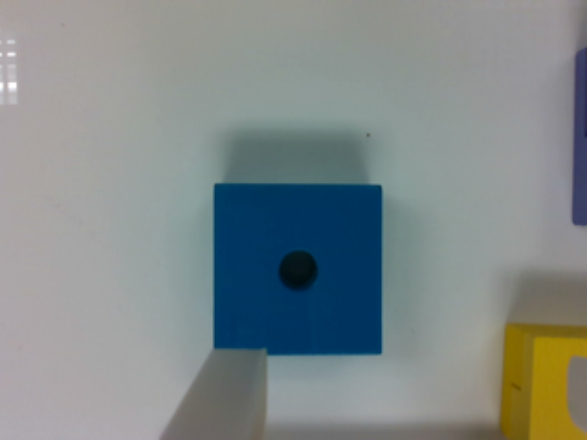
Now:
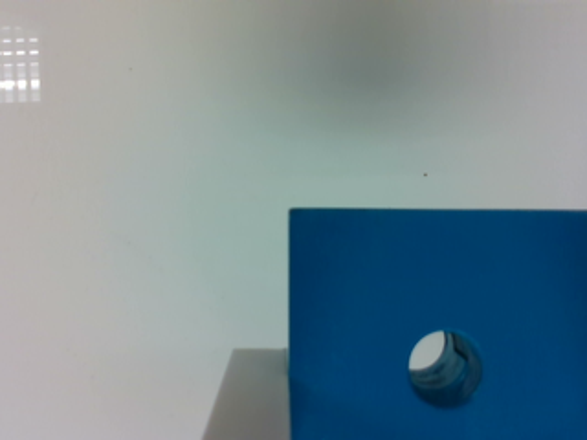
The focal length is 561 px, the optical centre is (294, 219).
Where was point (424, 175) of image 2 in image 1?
[361, 130]
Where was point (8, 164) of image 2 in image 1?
out of view
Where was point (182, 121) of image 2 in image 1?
[114, 76]
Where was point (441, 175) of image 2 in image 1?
[377, 130]
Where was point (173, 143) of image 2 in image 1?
[105, 98]
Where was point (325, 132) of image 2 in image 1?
[261, 87]
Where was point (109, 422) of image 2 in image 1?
[40, 385]
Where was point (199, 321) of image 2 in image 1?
[133, 280]
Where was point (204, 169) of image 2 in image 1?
[137, 124]
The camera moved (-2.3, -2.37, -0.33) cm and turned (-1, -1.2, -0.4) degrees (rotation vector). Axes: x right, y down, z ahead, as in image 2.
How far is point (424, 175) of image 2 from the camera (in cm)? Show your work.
Same point in image 1: (361, 130)
Lens distortion: small
Without the rotation = (361, 130) rotated by (1, 1.2, 0.4) degrees = (374, 120)
Disparity in y = 120 − 175 = -55 px
Pixels from centre = 120 − 219 = -99 px
Depth = (focal length × move down − pixels from centre × move ahead) / disparity = (561 × (-2.37) − (-99) × (-0.33)) / (-55) = (-1329.57 − 32.67) / (-55) = -1362.24 / (-55) = 24.8 cm
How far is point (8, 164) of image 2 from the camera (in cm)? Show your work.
Same point in image 1: out of view, so can't triangulate
Estimated depth ≈ 25.0 cm
